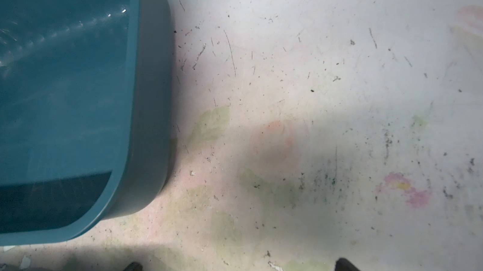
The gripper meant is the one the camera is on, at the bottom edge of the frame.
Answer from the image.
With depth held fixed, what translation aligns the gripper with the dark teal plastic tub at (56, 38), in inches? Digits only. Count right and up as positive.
-9.2, 3.6
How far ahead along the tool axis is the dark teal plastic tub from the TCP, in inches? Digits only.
9.4
